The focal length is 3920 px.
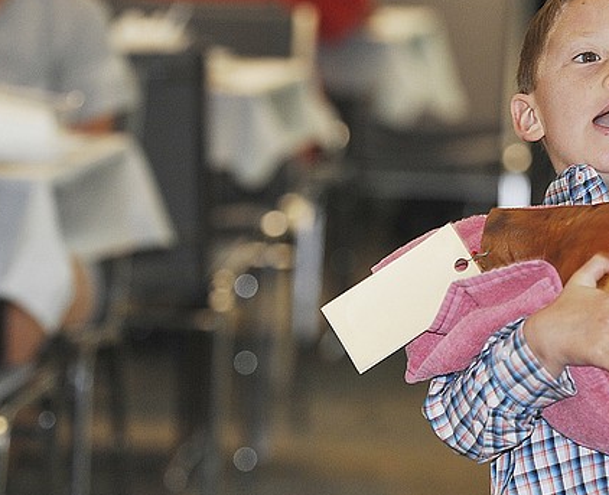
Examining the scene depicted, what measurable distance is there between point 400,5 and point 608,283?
10.6m

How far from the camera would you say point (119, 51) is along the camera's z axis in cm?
828

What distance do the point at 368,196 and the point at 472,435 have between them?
12.0 m

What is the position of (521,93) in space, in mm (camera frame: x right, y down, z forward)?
(190, -135, 3419)

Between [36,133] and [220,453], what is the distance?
191 centimetres

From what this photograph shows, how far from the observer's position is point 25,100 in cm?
692

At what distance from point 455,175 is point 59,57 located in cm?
474

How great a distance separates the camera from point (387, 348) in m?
3.12

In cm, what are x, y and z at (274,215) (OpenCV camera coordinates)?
(-7, -8, 965)

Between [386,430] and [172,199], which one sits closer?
[172,199]

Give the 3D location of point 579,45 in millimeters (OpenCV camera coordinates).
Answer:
(229, -168, 3259)

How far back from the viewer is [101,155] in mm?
7013

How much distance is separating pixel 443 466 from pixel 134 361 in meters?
2.37

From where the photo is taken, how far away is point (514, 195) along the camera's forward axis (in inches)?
490

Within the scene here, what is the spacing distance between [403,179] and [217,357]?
419 cm

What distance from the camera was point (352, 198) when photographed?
13.4 metres

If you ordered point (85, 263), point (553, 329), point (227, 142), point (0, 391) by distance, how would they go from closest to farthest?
point (553, 329)
point (0, 391)
point (85, 263)
point (227, 142)

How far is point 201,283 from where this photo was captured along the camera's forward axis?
27.3 feet

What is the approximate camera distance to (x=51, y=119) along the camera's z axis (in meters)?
6.82

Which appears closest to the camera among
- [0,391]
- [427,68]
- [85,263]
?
[0,391]

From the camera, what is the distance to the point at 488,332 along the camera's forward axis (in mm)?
3084

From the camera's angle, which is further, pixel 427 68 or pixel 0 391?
pixel 427 68

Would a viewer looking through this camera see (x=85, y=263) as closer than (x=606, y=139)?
No
